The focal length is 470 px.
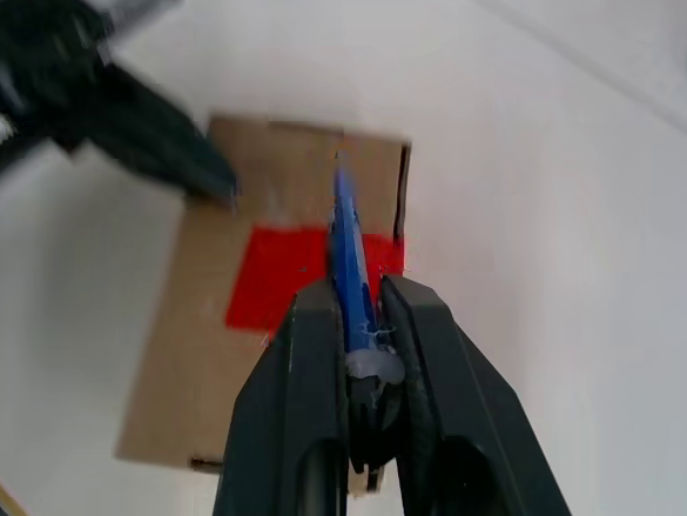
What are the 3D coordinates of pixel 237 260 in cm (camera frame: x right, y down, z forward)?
(-4.2, 0.1, 18.4)

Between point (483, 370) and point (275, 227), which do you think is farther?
point (275, 227)

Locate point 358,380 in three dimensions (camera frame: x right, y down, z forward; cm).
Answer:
(0.2, 1.8, 6.8)

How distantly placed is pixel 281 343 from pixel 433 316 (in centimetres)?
2.5

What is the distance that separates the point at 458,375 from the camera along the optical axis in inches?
2.52

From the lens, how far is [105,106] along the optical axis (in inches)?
6.34

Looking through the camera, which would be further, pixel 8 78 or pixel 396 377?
pixel 8 78

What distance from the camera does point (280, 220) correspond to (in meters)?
0.190

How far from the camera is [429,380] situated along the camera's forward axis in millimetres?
63

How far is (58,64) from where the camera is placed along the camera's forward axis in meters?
0.144

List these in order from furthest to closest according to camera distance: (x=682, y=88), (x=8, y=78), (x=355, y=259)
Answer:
(x=682, y=88), (x=8, y=78), (x=355, y=259)

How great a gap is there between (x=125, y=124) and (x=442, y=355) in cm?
14.6

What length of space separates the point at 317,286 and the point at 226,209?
4.63 inches

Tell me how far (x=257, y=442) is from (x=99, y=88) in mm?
155

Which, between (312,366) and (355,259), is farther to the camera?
(355,259)

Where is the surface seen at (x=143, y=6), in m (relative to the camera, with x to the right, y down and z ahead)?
(-0.076, -0.096, 0.172)

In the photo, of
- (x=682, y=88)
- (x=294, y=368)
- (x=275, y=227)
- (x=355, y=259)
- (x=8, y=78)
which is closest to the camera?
(x=294, y=368)

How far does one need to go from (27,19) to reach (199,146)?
6.3cm

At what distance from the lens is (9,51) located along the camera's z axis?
136 mm

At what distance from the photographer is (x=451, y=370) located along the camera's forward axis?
64mm

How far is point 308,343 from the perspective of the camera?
6.8cm

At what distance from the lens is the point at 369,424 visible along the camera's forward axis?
6.6 cm
